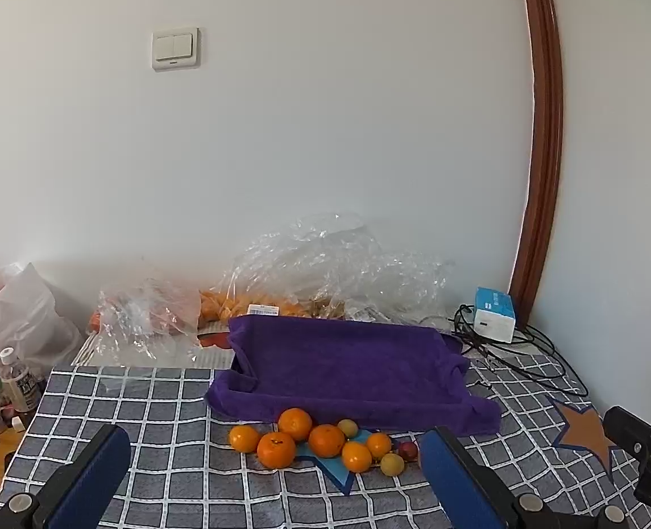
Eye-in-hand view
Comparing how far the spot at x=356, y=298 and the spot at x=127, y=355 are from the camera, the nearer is the spot at x=127, y=355.
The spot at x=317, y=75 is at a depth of 59.5 cm.
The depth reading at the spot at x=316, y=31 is 56.4 cm.
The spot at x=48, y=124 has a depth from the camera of 50.0 cm.
